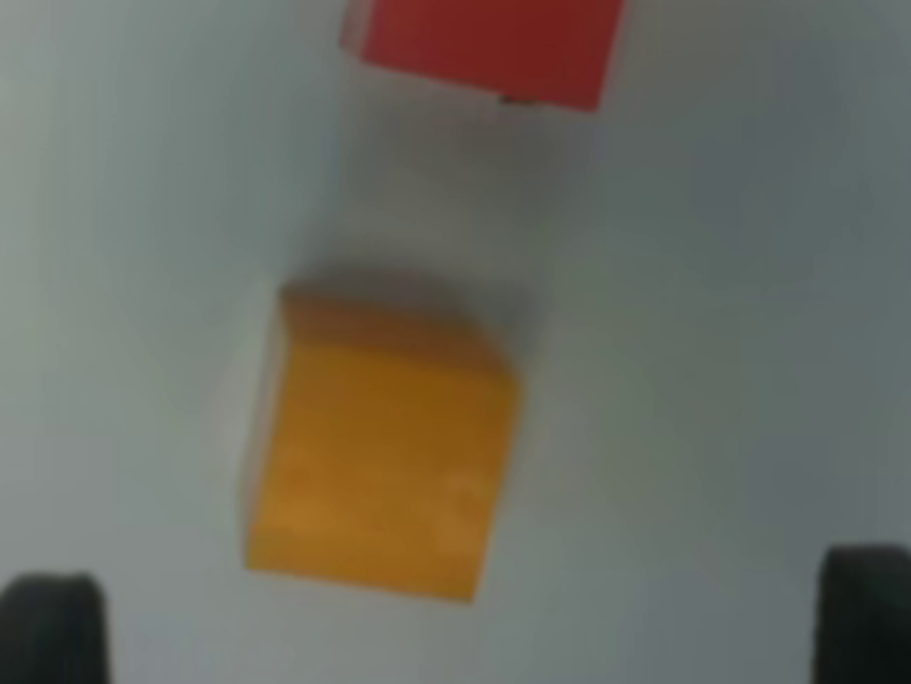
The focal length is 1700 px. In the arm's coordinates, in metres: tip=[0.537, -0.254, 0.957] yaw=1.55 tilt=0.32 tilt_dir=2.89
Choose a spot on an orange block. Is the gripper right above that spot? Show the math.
Orange block: at (387, 422)
Where the gripper would land: (286, 289)
Gap right in the image ≈ 0.015 m
Gap up in the image ≈ -0.019 m
Image right, in the arm's axes = (cos(yaw), sin(yaw)) = (cos(1.55), sin(1.55)) = (0.021, 1.000)
Image up, in the arm's axes = (-sin(yaw), cos(yaw)) = (-1.000, 0.021)
Move = gap right × image right + gap up × image up = 0.015 × (0.021, 1.000) + (-0.019) × (-1.000, 0.021) = (0.019, 0.015) m
Goal = tip + move = (0.537, -0.254) + (0.019, 0.015) = (0.556, -0.239) m
Distance to move = √(0.019² + 0.015²) = 0.024 m
Lined up (within 0.02 m)? 0.024 ≥ 0.02, so no
